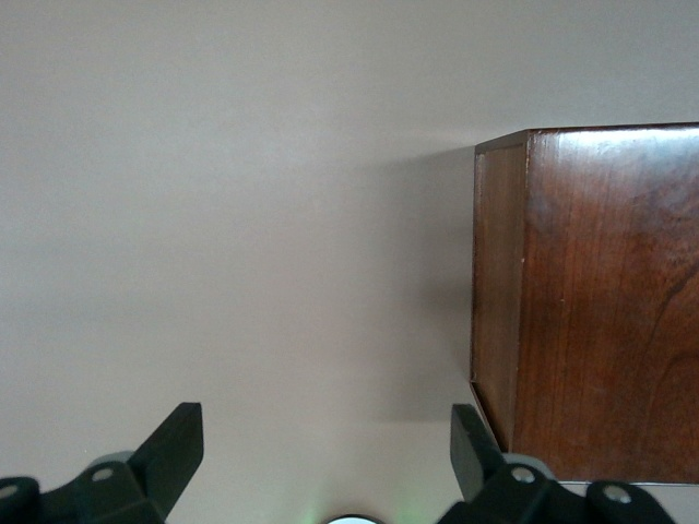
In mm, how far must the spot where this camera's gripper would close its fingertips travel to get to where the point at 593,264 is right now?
316

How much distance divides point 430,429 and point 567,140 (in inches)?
18.69

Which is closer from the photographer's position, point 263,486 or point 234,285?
point 234,285

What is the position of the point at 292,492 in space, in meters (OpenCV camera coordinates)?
(-0.101, 0.378, 0.702)

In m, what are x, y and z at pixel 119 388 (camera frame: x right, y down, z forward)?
(-0.379, 0.197, 0.682)

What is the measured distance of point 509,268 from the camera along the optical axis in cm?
41.9

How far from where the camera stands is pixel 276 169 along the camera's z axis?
0.591 meters

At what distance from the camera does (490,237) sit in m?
0.496

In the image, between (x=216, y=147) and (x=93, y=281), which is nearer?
(x=216, y=147)

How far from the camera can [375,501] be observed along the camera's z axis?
0.694 metres

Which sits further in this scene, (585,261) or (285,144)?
(285,144)

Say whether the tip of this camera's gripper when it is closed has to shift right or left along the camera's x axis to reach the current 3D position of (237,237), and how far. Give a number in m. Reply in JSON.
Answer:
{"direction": "left", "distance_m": 0.157}

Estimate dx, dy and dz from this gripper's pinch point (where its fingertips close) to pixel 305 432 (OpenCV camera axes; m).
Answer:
(-0.066, 0.204, 0.511)

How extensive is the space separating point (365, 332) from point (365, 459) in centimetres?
21.7

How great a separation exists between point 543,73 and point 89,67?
0.611m

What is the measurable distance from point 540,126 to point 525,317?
297mm

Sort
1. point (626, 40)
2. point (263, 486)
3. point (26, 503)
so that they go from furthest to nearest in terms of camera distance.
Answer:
point (263, 486)
point (626, 40)
point (26, 503)

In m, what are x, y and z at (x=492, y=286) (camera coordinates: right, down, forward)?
(0.162, 0.023, 0.493)

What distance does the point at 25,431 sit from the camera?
711 millimetres

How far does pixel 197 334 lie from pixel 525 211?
50.7cm

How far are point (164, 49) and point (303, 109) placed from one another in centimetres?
20.4

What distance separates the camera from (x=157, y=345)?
26.04 inches

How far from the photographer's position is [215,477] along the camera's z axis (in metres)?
0.705

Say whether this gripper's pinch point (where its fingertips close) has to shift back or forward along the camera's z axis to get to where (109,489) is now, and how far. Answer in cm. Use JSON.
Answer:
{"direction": "back", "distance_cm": 6.6}

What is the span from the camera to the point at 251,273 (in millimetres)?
626

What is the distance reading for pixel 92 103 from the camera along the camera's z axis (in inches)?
23.16

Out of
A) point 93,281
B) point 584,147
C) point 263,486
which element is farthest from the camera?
point 263,486
